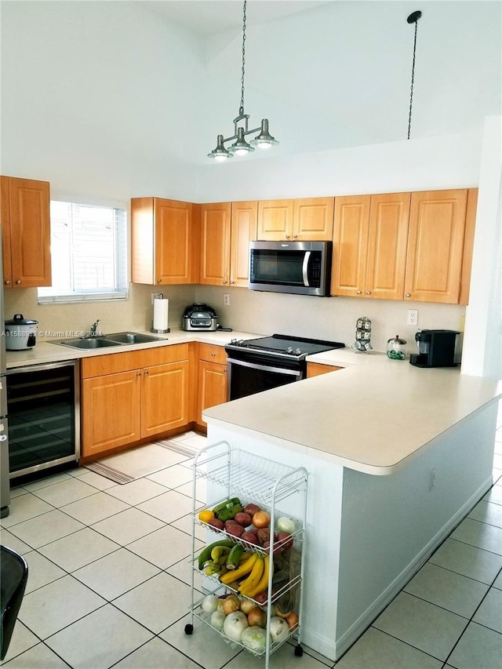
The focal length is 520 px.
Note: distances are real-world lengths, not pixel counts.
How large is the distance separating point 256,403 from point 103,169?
9.15 ft

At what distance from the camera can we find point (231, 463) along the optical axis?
2363 mm

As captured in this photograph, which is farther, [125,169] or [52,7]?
[125,169]

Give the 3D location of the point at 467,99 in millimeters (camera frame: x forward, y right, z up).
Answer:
(4117, 1726, 1872)

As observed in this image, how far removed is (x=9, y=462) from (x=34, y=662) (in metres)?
1.67

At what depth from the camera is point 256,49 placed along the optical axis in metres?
4.61

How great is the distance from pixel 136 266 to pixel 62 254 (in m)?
0.67

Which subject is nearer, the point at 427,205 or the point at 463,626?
the point at 463,626

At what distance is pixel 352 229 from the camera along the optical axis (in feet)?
12.8

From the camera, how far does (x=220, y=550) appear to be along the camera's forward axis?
2.11m

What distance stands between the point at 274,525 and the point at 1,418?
1951mm

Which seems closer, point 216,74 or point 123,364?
point 123,364

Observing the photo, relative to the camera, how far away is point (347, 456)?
1.88 meters

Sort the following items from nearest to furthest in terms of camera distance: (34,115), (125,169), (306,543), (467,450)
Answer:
1. (306,543)
2. (467,450)
3. (34,115)
4. (125,169)

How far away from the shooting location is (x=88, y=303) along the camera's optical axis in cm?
438

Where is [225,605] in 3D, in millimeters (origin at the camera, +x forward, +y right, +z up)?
(2102, -104, -1102)

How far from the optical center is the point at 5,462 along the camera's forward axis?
10.4ft

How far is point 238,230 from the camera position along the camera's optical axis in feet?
15.1

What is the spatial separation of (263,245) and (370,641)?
2.97 metres

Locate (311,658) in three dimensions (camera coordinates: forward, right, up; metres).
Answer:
(2.09, 0.25, -1.31)

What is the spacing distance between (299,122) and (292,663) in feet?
13.5

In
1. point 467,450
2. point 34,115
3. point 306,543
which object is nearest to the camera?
point 306,543

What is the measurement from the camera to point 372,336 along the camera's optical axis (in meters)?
4.15
